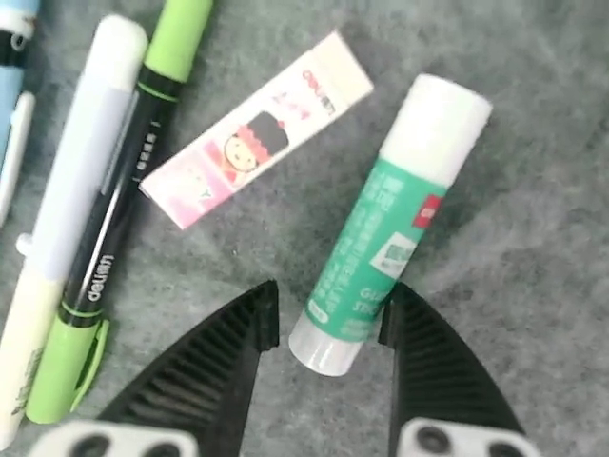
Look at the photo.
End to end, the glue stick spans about 8.1 centimetres.
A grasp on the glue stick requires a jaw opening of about 1.9 centimetres.
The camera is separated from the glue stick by 10.5 centimetres.
